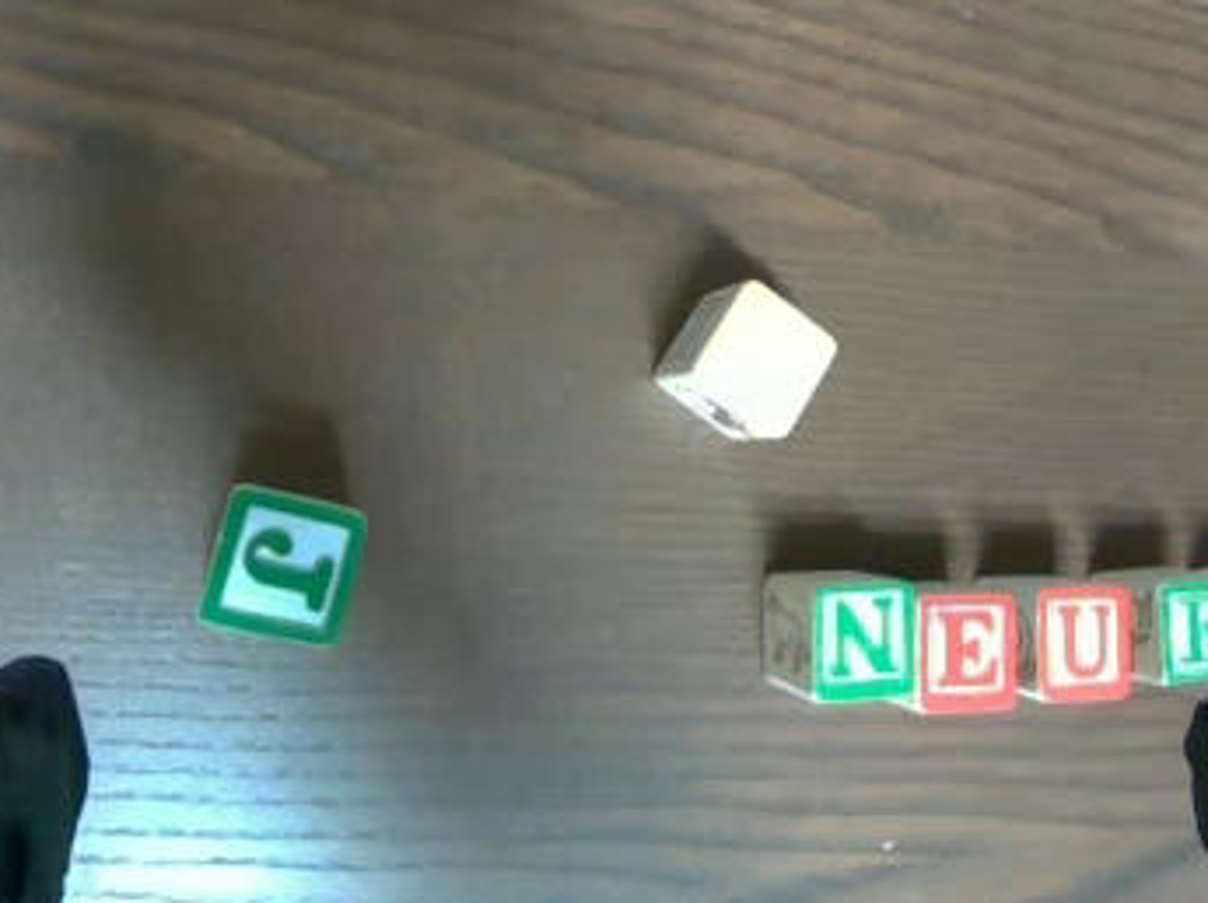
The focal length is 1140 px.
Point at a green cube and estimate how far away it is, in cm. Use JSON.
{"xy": [288, 547], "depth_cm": 24.8}
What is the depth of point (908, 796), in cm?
32.1
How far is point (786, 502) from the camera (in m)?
0.319
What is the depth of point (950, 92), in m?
0.351
